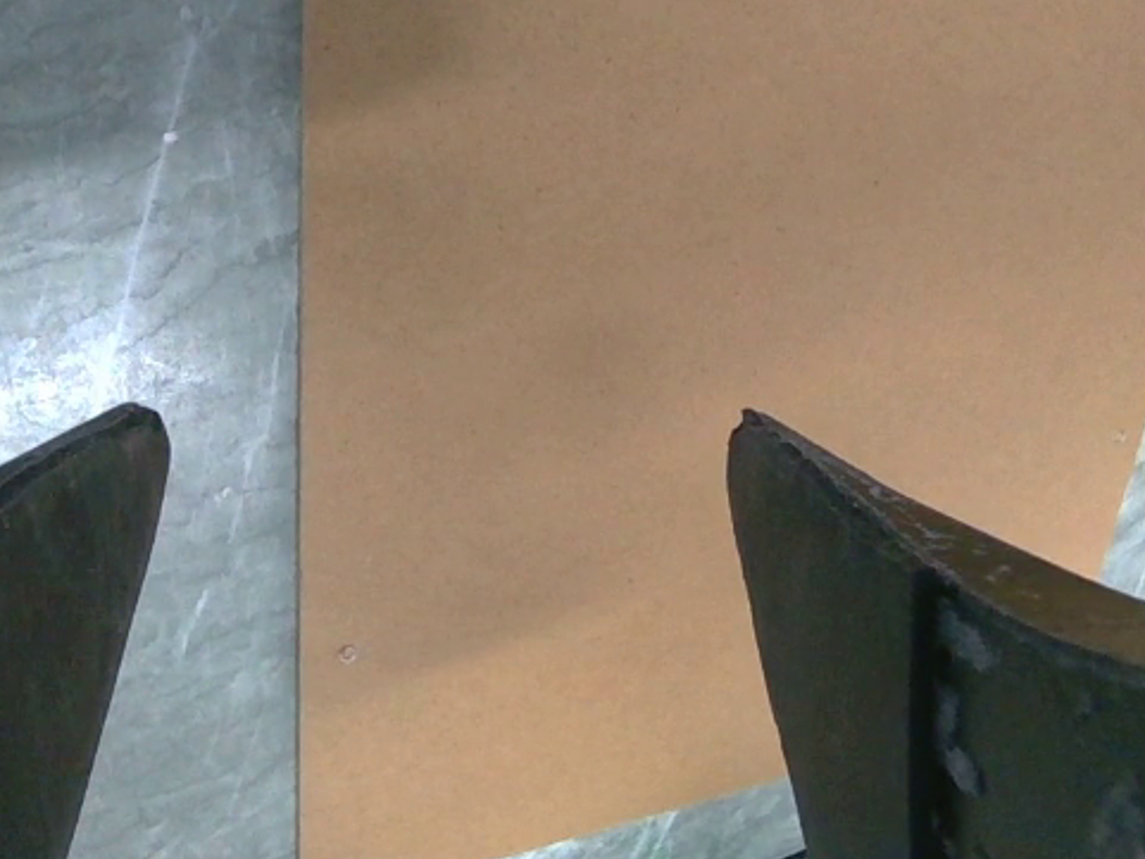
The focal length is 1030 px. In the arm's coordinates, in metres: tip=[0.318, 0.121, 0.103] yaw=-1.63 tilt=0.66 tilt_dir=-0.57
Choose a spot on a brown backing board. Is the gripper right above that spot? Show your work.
Brown backing board: at (791, 3)
Going straight down, the gripper lands at: (310, 260)
Error right in the picture: about 0.122 m
Error up in the picture: about 0.056 m
Picture right, in the arm's axes = (cos(yaw), sin(yaw)) = (cos(-1.63), sin(-1.63)) = (-0.059, -0.998)
Picture up, in the arm's axes = (-sin(yaw), cos(yaw)) = (0.998, -0.059)
Move = error right * picture right + error up * picture up = 0.122 * (-0.059, -0.998) + 0.056 * (0.998, -0.059) = (0.049, -0.125) m
Target = tip + move = (0.318, 0.121) + (0.049, -0.125) = (0.367, -0.004) m
Distance to move = sqrt(0.049^2 + (-0.125)^2) = 0.134 m
Lined up (within 0.02 m)? 0.134 >= 0.02, so no
